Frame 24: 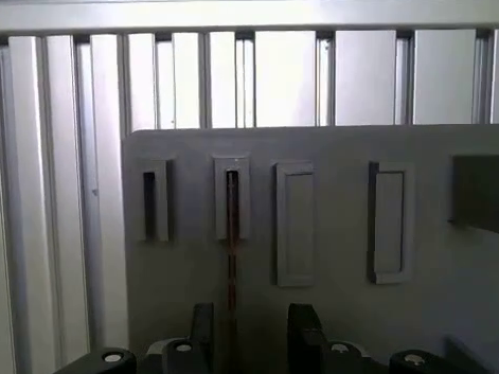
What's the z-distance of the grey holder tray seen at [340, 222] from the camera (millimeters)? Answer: 206
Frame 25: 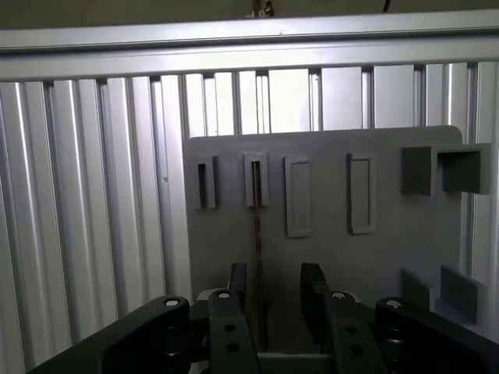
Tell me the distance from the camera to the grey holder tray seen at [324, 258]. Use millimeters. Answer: 232
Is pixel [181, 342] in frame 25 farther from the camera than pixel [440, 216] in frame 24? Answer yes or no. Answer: No
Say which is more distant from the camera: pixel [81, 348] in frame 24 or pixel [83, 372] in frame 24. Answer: pixel [81, 348] in frame 24
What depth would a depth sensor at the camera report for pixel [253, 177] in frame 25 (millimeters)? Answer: 212
